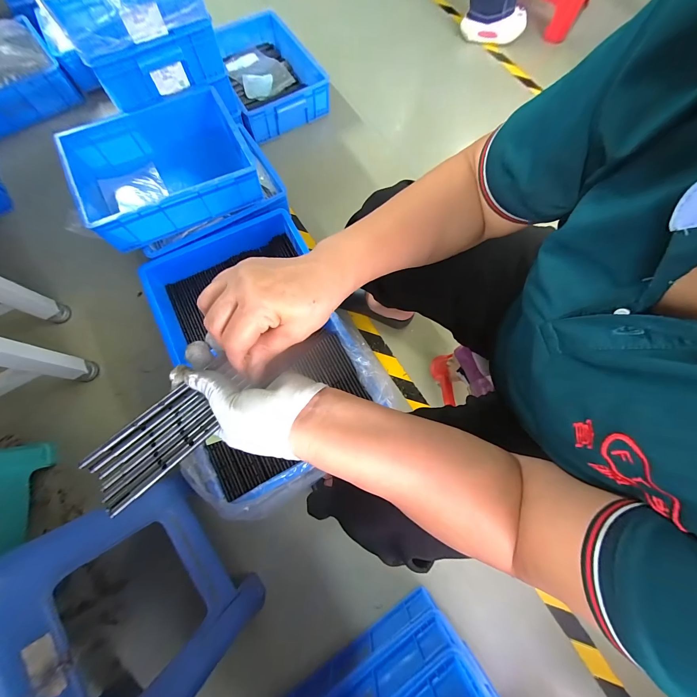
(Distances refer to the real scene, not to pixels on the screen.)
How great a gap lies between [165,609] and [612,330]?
3.149ft

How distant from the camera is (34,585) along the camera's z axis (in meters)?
0.330

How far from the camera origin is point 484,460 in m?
0.243

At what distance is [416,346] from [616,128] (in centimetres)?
65.4

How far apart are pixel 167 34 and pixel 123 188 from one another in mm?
374

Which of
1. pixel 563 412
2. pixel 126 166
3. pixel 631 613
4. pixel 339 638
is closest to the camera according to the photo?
pixel 631 613

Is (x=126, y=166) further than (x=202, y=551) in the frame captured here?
Yes

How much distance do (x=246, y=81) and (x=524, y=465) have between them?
136.7 cm

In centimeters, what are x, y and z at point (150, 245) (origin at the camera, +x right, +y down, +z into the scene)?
(-51.3, -26.6, 75.8)

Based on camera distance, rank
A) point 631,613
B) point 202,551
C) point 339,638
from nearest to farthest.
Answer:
point 631,613
point 202,551
point 339,638

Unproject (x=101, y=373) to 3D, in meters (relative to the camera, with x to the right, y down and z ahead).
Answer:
(-0.615, 0.062, 0.731)

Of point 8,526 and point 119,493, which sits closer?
point 119,493

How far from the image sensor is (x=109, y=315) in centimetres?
86.2

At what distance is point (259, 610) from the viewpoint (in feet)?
1.993

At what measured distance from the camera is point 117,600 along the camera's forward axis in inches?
24.90

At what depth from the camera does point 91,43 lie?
0.639 meters

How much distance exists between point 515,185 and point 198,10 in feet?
3.091

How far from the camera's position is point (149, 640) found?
2.059ft

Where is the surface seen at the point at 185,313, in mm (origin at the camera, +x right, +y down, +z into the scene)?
(-444, -96, 798)

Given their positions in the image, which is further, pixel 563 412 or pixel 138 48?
pixel 138 48

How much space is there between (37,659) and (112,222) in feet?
2.414

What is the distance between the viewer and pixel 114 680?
0.596 metres

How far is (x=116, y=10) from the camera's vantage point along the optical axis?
24.25 inches
